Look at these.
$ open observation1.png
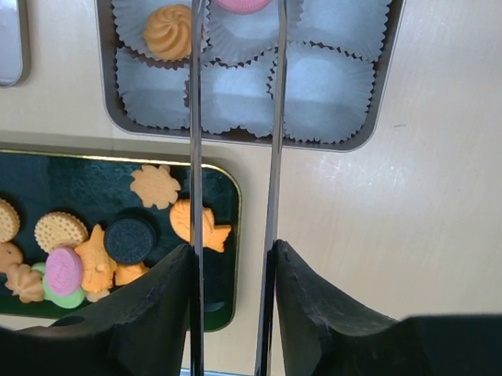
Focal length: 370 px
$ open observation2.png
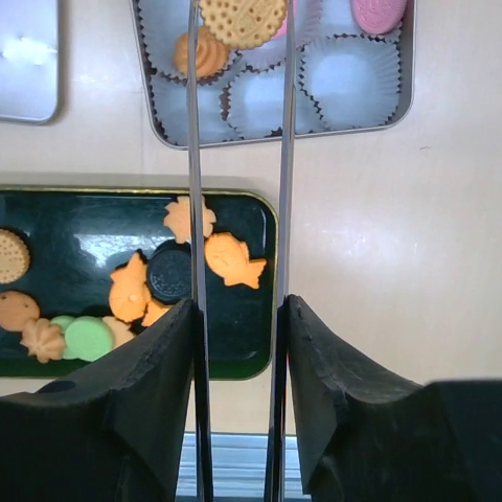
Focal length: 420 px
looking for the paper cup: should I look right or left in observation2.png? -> right
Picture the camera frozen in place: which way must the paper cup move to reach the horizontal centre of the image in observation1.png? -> left
